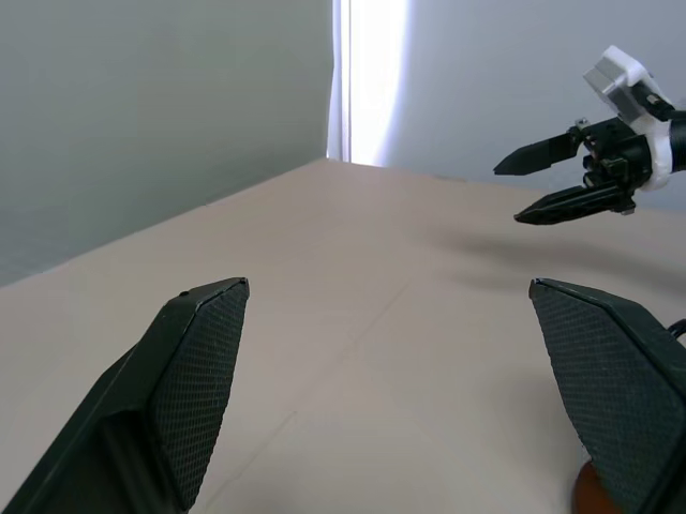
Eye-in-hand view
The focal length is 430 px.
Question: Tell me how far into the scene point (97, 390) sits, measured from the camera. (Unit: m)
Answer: About 0.061 meters

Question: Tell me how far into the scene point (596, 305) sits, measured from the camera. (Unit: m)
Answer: About 0.077 meters

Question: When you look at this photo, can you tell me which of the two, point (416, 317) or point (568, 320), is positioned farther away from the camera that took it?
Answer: Point (416, 317)

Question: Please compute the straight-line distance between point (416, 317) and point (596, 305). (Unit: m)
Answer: About 0.336 meters

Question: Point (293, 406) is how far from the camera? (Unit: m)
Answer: About 0.315 meters

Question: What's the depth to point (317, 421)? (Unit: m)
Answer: About 0.303 meters

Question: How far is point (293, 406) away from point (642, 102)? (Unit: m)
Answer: About 0.345 meters

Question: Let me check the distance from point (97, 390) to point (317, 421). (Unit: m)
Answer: About 0.262 meters

